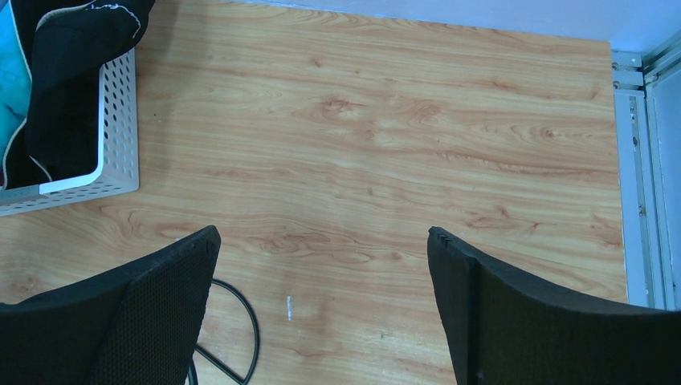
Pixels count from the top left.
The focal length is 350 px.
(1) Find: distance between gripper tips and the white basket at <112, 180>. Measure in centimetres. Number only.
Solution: 33.3
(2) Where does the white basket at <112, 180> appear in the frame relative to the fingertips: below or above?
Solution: above
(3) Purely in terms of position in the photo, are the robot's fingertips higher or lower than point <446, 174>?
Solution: lower
